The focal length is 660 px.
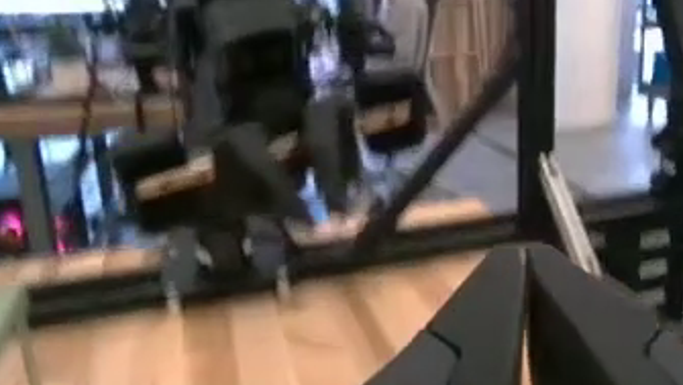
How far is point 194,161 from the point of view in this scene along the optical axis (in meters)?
0.411

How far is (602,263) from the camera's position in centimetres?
84.8

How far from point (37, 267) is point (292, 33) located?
1.969ft

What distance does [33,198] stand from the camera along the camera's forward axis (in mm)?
2147

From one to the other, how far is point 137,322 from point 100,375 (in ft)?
0.299

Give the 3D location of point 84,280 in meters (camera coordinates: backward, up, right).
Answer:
(-0.799, -0.096, -0.277)

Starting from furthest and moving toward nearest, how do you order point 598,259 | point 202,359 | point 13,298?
point 598,259, point 202,359, point 13,298

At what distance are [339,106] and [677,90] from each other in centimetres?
61.2

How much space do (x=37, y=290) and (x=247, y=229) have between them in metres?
0.227

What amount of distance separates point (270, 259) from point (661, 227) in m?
0.522

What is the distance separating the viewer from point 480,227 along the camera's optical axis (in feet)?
2.753

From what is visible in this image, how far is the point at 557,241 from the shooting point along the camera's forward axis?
80.4 centimetres

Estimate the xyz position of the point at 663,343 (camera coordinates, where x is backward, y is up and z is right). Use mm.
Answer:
(-67, -16, 35)

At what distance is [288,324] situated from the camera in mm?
690

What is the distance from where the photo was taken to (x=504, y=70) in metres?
0.762

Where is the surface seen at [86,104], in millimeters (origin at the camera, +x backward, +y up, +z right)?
(-1987, 248, -692)

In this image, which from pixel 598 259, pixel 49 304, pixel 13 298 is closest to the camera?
pixel 13 298

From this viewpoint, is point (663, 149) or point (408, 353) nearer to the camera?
point (408, 353)

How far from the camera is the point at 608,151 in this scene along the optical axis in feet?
13.513

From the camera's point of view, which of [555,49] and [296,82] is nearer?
[296,82]

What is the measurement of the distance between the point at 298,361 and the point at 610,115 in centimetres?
424.4

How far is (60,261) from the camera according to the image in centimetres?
89.2

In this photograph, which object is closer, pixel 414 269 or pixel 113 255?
pixel 414 269
